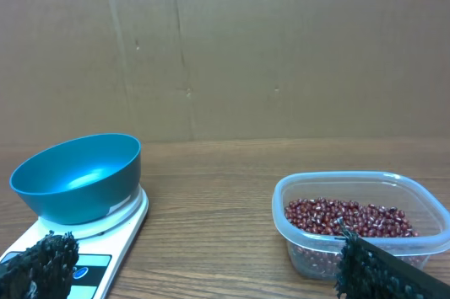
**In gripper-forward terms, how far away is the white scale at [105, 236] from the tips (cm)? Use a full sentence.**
Only counting the approach direction, the white scale at [105, 236] is forward of the fingertip plane by 19.4 cm.

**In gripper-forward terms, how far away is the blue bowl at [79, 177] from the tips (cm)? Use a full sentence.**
Only counting the approach direction, the blue bowl at [79, 177] is forward of the fingertip plane by 30.6 cm.

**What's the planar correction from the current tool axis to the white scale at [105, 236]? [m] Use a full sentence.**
The alignment correction needed for the white scale at [105, 236] in the gripper's own frame is 0.134 m to the left and 0.169 m down.

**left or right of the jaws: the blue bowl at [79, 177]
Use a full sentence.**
Relative to the end effector, the blue bowl at [79, 177] falls on the left.

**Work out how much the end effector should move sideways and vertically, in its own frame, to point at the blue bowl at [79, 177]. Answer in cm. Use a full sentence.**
The alignment correction needed for the blue bowl at [79, 177] in the gripper's own frame is 21.3 cm to the left and 14.9 cm down.

